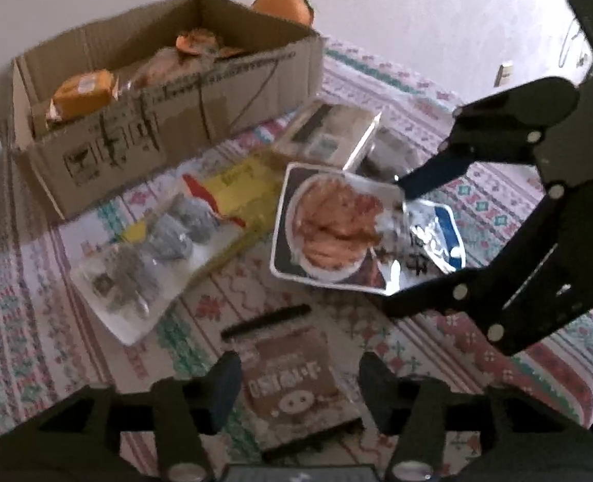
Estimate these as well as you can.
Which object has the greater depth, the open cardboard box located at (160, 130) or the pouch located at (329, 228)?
open cardboard box
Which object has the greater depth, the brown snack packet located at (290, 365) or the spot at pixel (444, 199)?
spot at pixel (444, 199)
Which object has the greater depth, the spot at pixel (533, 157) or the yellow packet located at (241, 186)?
yellow packet located at (241, 186)
